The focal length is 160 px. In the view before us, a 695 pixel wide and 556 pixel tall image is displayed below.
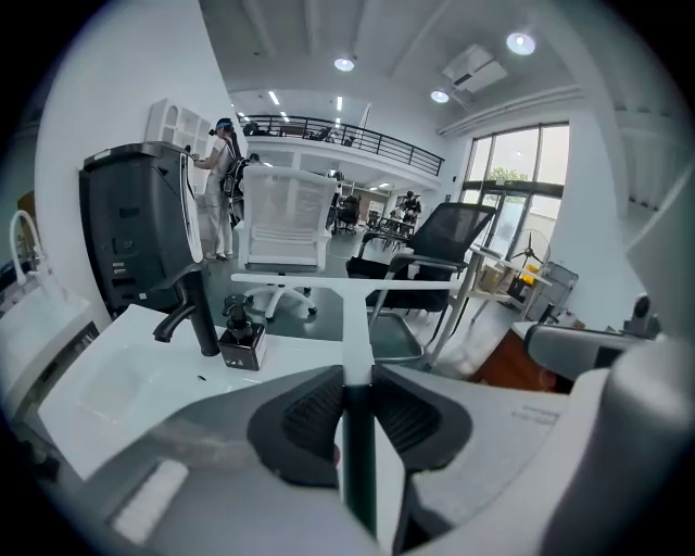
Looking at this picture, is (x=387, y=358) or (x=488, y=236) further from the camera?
(x=488, y=236)

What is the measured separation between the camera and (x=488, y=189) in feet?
10.873

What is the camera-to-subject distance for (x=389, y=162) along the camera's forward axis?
447.3cm

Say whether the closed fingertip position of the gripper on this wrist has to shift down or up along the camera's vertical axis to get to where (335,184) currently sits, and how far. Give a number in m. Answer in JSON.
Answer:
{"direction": "up", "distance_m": 0.512}

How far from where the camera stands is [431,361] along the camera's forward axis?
886mm

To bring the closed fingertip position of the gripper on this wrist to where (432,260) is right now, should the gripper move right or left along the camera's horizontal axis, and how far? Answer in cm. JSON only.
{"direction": "right", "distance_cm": 32.1}

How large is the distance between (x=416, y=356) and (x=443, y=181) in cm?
602.4

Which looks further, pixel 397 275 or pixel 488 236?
pixel 488 236

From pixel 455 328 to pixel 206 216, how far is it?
2.773m

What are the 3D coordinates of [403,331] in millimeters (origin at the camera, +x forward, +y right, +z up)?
(1150, 407, -382)

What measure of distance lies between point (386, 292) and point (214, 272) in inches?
63.91

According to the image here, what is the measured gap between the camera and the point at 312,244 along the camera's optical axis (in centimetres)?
91.0

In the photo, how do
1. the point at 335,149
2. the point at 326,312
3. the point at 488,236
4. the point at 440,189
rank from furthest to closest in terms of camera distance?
the point at 440,189, the point at 335,149, the point at 488,236, the point at 326,312

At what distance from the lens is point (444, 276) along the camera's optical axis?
0.732 metres

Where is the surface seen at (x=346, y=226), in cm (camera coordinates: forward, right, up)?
(459.5, -4.0, 156.0)

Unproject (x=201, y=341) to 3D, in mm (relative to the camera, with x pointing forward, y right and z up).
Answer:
(238, -278, -116)

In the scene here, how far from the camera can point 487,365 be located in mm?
718

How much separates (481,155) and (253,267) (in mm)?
6261

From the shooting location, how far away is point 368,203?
19.185 ft

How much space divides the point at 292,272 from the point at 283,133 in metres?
6.182

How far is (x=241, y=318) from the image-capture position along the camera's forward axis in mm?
236

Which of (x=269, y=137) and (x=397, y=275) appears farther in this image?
(x=269, y=137)

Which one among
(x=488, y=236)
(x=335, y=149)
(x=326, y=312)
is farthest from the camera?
(x=335, y=149)

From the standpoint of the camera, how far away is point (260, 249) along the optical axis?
2.655ft

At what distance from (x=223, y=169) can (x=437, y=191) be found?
6.068 meters

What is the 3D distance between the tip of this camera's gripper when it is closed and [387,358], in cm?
89.8

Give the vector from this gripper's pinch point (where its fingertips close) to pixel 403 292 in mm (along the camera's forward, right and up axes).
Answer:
(591, 235, -1)
